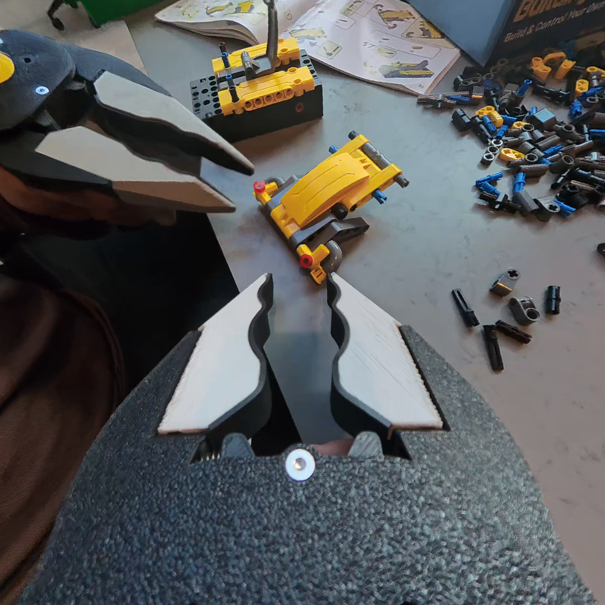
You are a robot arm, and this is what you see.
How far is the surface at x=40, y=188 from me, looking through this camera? Approximately 13.8 cm.
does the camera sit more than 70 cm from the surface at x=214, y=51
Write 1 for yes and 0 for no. 0
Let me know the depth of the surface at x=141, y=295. Approximately 30.0 cm.
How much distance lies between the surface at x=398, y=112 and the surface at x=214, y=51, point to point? Approximately 22.7 cm.
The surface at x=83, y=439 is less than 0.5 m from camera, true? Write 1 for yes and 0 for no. 1
